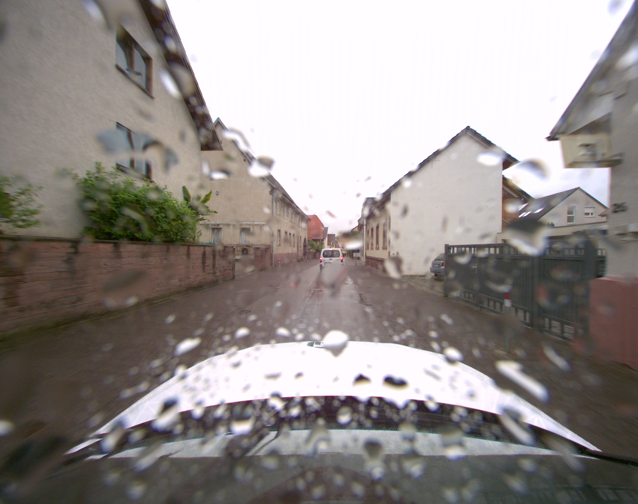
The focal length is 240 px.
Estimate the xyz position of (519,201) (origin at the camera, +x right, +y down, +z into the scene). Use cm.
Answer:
(1354, -333, 1645)

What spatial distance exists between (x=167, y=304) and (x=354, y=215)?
22028 mm

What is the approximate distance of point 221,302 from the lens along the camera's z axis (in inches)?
263

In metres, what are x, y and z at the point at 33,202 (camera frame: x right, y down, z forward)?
(-5.73, -0.93, 4.72)

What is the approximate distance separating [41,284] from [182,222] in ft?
11.3

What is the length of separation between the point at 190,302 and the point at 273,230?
15.3 metres

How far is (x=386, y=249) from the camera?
16.4 m

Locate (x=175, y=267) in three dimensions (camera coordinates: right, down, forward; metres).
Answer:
(-4.48, 0.49, 7.20)

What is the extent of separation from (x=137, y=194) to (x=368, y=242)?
2173cm

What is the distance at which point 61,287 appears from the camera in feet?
13.6

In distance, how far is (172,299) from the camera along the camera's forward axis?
6.71 m

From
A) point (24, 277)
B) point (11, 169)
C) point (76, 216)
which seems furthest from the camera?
point (76, 216)

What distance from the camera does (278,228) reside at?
2307 cm

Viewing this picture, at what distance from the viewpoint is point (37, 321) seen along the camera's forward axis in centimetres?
378

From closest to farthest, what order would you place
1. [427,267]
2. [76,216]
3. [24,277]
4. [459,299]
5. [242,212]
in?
[24,277]
[76,216]
[459,299]
[427,267]
[242,212]

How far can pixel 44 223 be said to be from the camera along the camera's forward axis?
172 inches

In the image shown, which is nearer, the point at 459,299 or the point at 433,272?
the point at 459,299

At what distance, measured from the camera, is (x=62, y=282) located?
4.17 metres

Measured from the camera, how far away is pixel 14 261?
352 cm

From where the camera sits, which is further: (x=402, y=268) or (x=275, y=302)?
(x=402, y=268)

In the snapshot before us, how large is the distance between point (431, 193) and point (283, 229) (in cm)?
1511

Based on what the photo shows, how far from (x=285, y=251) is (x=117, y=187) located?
20130 millimetres

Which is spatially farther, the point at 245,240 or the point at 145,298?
the point at 245,240
